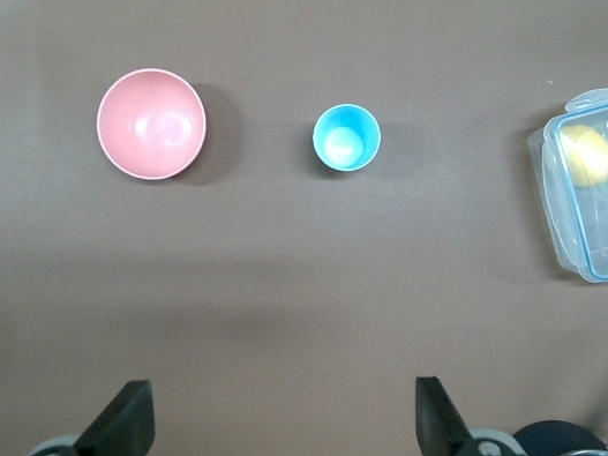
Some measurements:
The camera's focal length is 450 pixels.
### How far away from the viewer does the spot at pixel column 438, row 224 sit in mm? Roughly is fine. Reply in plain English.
The range from the camera to the spot at pixel column 438, row 224 is 585 millimeters.

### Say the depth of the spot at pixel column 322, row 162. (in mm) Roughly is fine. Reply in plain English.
Relative to the camera, the spot at pixel column 322, row 162 sits at a depth of 588 millimeters.

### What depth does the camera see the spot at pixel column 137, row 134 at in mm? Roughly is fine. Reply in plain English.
The depth at the spot at pixel column 137, row 134 is 581 millimeters.

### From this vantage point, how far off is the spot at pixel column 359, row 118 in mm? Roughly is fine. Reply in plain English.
The spot at pixel column 359, row 118 has a depth from the camera of 546 millimeters.

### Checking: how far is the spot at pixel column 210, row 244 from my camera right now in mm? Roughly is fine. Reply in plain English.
The spot at pixel column 210, row 244 sits 600 millimeters from the camera.

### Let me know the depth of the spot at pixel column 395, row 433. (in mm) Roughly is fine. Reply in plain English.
The depth of the spot at pixel column 395, row 433 is 601 millimeters.

